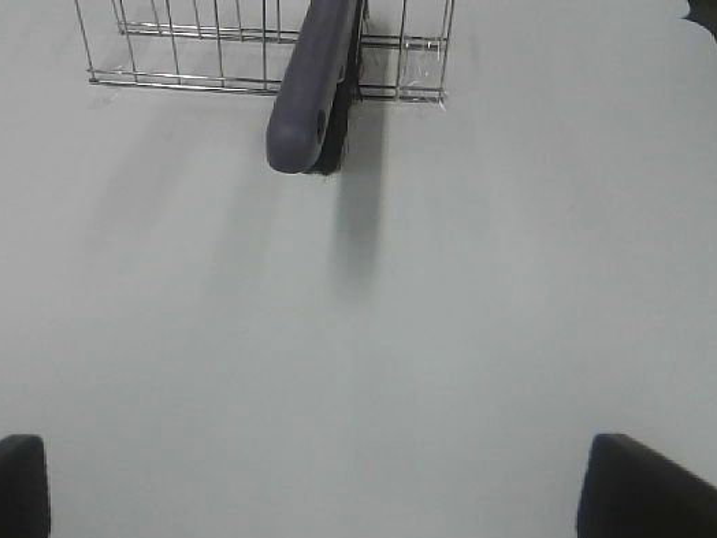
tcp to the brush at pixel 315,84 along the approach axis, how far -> roughly 26.9 cm
